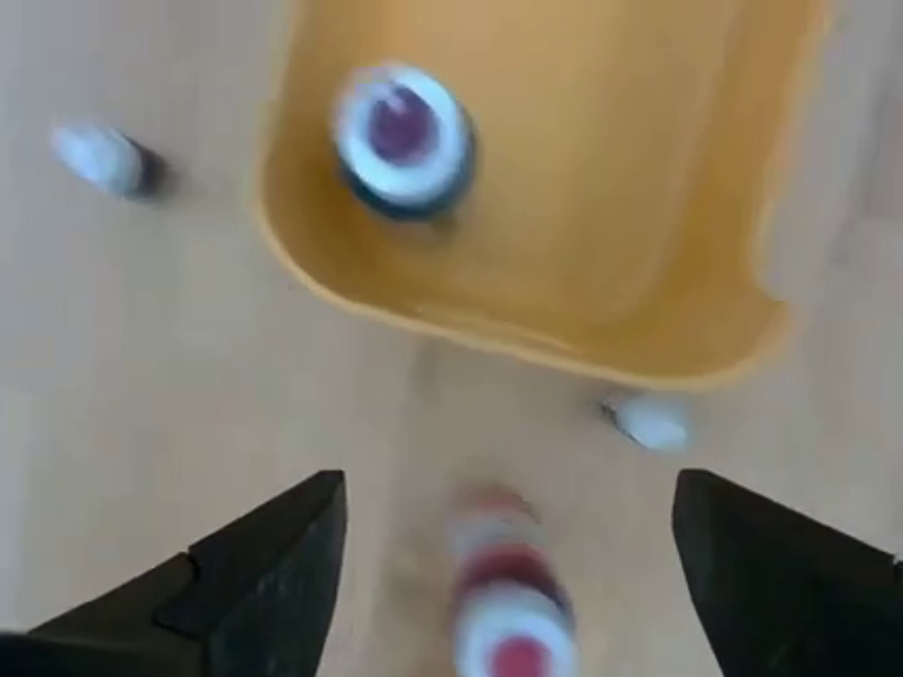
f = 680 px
Question: Is the purple-capped bottle at (402,136) located at the right of the gripper, in this picture? Return JSON.
Answer: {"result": false}

Question: how much further forward from the gripper tips to the red-capped bottle at (506,640)
I need it in centimeters. Return JSON.
Answer: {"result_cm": 3.7}

Question: How far is the red-capped bottle at (506,640) from the tool's pointing line, up or down, in the wrist camera image (centimeters)? Return JSON. Count down as positive.
Answer: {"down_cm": 6.0}

Question: What is the vertical displacement of the purple-capped bottle at (402,136) from the gripper axis in the end effector's frame (centimeters)? Return JSON. Positive means down.
Answer: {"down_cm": -5.6}

Question: For the red-capped bottle at (506,640), what's the left/right correction for the gripper (centimeters)? Return JSON. Use signs: + is right.
Answer: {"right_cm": 0.9}

Question: depth of the purple-capped bottle at (402,136)
I need it in centimeters. Return JSON.
Answer: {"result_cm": 14.9}

